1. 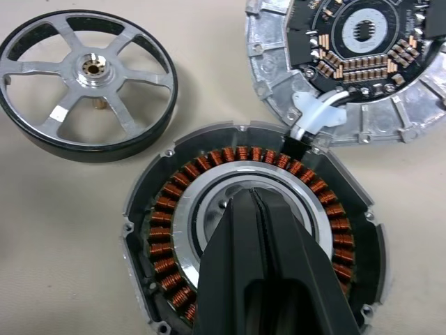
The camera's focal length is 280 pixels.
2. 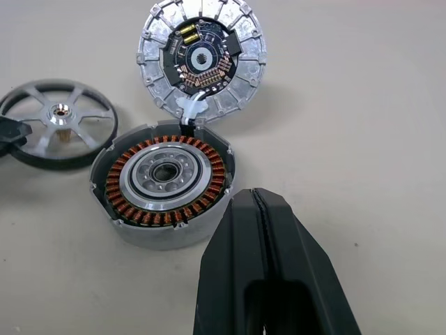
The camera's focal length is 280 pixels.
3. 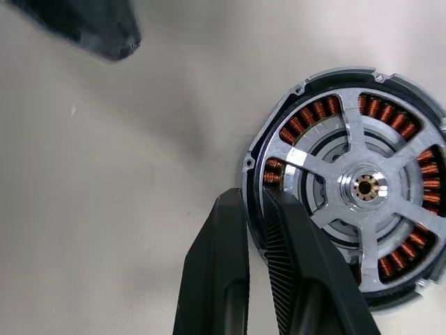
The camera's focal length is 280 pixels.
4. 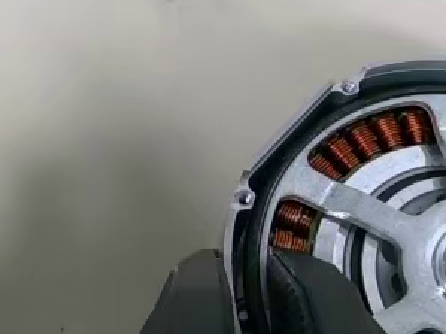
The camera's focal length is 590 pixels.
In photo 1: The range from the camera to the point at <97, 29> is 15.2cm.
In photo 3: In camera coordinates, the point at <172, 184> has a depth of 12.2cm.
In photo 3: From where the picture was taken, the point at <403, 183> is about 10.0cm away.
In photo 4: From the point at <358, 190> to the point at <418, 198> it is 1.0cm.
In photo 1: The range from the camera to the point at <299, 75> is 11.7cm.
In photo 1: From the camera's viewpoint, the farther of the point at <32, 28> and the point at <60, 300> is the point at <32, 28>.
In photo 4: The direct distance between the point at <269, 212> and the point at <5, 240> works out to 7.8cm.
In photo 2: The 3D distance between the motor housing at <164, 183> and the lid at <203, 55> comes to 9.6cm.
